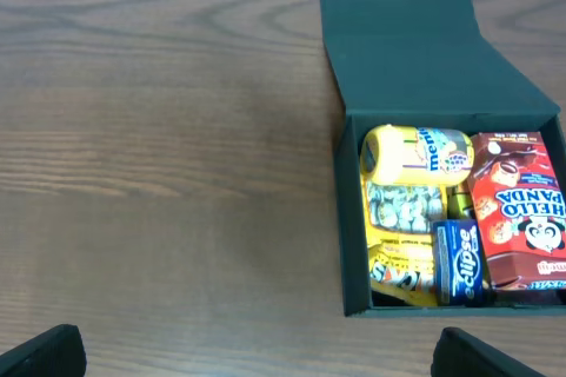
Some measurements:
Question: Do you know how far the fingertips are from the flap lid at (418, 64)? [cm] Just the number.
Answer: 42.7

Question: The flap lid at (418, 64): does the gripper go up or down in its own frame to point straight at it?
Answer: up

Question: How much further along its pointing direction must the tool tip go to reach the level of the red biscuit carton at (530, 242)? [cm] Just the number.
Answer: 20.1

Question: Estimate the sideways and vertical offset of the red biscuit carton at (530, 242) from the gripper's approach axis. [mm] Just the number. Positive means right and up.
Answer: 228, -87

